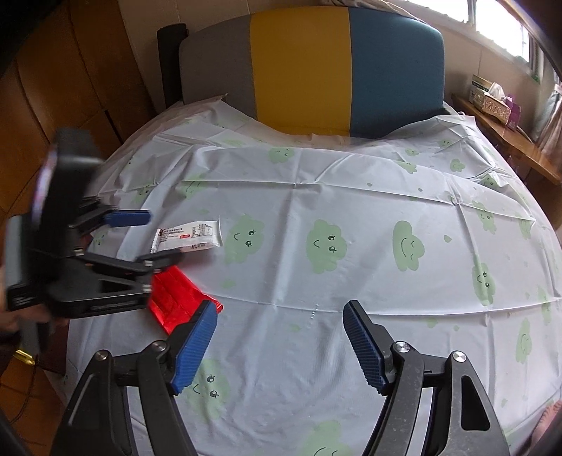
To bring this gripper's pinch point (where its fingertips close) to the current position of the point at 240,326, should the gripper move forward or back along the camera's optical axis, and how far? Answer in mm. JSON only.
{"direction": "forward", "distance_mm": 61}

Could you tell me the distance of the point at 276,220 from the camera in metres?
0.26

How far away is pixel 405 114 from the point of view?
580mm

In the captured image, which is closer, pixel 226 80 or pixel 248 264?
pixel 248 264

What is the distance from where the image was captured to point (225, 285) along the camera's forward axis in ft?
0.71

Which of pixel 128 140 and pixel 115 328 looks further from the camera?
pixel 128 140

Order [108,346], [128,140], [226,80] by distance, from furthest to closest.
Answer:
[226,80] > [128,140] > [108,346]

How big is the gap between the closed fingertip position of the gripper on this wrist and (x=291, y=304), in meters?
0.07

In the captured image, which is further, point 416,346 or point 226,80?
point 226,80

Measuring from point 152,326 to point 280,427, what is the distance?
164mm

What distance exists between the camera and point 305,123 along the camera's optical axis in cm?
74.0

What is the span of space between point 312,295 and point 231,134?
0.49m

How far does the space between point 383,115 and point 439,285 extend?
27.86 inches

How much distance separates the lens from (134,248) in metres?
0.26

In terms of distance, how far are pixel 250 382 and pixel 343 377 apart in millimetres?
80

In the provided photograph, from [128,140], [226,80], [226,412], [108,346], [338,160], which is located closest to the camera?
[226,412]

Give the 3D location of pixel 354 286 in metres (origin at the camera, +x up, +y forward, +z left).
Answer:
(-0.041, 0.201, -0.074)

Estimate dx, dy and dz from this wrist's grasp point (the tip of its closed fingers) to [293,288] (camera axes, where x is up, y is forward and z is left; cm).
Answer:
(-0.6, 7.8, -1.3)

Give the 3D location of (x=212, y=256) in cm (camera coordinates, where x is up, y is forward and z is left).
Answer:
(-1.3, 23.7, 7.6)

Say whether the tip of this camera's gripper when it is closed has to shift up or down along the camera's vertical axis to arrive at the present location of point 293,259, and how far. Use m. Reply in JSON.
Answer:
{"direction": "up", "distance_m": 0.022}

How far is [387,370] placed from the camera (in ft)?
0.20

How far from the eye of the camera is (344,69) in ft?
1.78

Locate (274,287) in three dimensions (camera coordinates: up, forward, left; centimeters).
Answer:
(-4.2, 21.0, 0.5)

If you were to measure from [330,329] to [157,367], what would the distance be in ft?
0.51

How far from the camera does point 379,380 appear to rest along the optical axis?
0.203 ft

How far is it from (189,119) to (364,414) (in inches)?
27.84

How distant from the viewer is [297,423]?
0.438ft
